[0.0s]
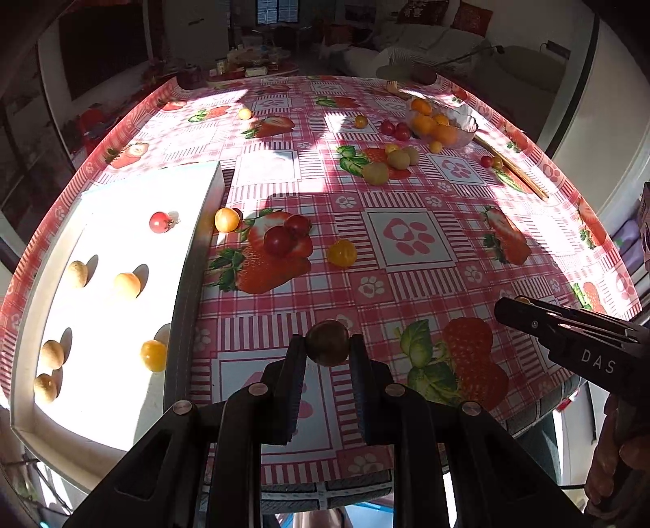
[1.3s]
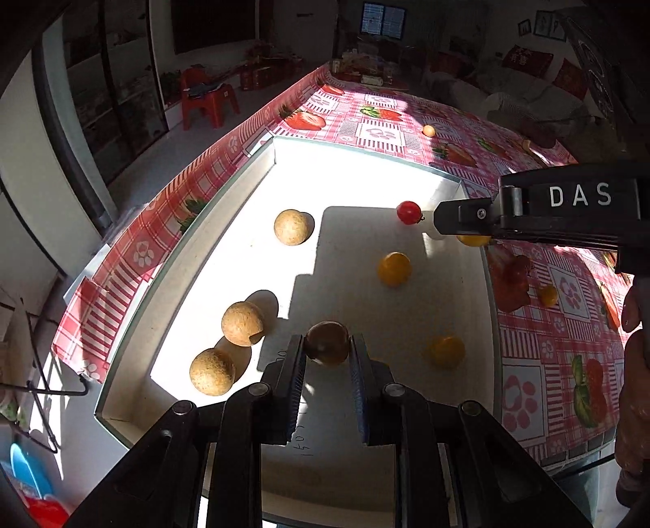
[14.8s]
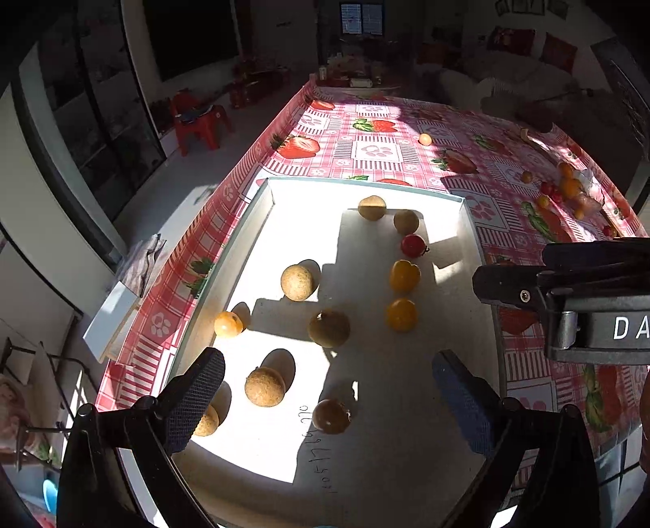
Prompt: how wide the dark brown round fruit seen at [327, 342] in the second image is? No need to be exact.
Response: Something like 21 millimetres.

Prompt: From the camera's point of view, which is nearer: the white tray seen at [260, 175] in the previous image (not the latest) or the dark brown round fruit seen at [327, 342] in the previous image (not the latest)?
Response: The closer one is the dark brown round fruit.

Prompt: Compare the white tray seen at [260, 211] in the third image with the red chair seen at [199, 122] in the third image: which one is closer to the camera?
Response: Looks like the white tray.

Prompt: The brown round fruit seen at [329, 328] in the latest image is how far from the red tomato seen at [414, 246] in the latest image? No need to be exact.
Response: Close to 103 millimetres.

